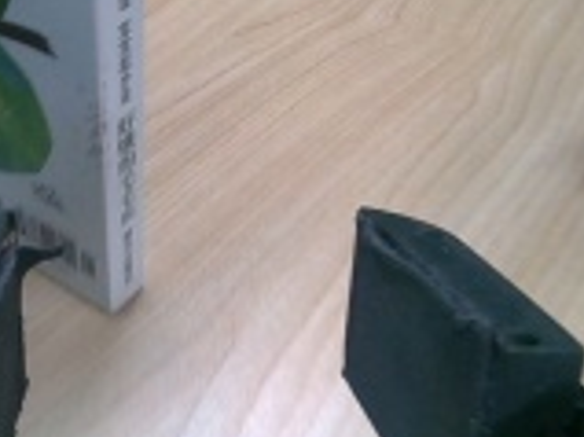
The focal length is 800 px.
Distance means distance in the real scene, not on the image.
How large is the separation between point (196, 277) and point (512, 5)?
0.22 m

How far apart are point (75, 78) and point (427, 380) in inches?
4.91

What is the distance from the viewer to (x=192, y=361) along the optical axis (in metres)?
0.23

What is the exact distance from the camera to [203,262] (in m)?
0.26

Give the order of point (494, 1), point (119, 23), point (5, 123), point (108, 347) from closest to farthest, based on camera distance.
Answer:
point (119, 23)
point (5, 123)
point (108, 347)
point (494, 1)

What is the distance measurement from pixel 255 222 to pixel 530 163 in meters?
0.11

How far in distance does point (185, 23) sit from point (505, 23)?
140mm

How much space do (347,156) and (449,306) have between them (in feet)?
0.74

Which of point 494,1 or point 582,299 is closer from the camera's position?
point 582,299

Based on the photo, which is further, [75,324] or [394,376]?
[75,324]

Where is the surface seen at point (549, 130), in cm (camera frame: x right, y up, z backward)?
(9.4, 3.4, -33.4)

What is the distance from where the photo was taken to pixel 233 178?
0.29 m

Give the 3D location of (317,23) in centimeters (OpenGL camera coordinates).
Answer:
(1.0, 8.6, -36.4)

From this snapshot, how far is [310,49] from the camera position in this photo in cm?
34.9

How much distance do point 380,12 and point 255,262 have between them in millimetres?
162

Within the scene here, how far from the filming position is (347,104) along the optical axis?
0.33m

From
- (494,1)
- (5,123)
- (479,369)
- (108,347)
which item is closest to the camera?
(479,369)

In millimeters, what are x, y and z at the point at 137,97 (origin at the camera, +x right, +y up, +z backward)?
(-38, 30, -194)

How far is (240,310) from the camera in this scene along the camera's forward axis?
0.821 ft

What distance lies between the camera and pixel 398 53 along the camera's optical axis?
0.35 meters

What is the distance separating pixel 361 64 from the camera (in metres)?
0.35

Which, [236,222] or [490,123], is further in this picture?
[490,123]

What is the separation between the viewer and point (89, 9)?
167mm
